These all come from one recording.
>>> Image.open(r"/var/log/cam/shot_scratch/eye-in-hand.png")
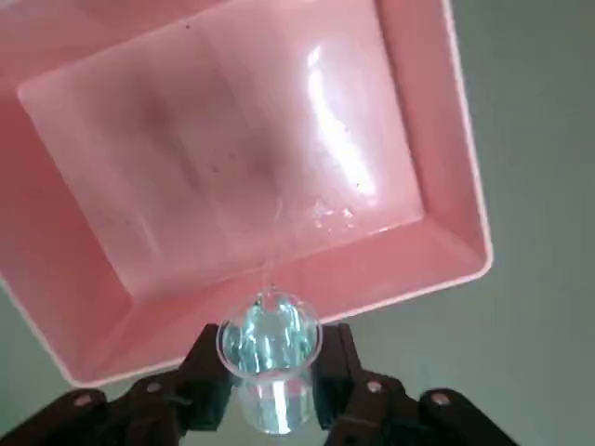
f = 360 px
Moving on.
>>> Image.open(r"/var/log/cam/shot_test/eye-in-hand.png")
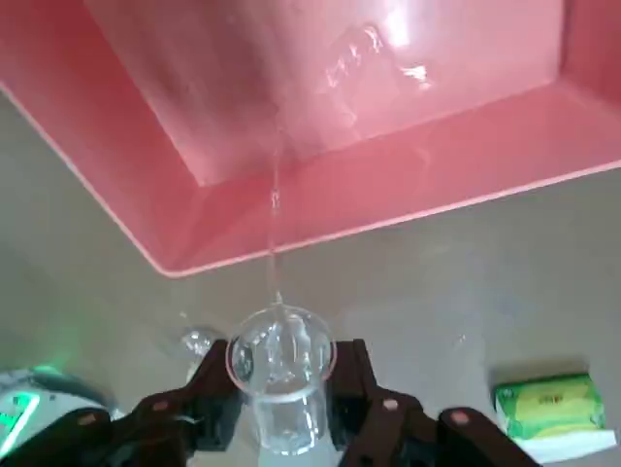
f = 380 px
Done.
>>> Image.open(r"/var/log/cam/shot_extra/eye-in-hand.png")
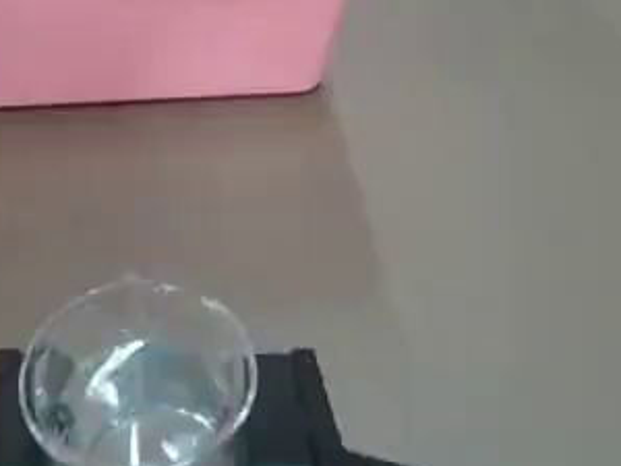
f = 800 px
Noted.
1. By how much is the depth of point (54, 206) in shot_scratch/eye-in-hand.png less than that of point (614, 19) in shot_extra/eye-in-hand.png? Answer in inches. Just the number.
4.5
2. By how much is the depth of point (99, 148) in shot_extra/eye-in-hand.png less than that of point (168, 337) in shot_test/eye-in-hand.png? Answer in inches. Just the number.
6.8
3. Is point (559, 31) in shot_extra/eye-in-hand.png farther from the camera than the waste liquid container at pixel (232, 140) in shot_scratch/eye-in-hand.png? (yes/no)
Yes.
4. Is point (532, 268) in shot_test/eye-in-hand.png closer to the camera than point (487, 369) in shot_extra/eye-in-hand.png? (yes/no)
No.
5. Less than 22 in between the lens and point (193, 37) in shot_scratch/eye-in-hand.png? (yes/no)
Yes.
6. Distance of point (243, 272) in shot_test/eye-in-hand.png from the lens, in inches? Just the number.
16.4
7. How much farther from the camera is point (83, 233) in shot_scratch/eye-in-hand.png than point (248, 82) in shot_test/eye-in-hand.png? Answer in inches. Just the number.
1.7
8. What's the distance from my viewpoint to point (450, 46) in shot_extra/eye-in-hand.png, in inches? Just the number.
15.2
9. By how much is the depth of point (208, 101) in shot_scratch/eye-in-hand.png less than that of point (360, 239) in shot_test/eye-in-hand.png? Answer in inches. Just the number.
3.3
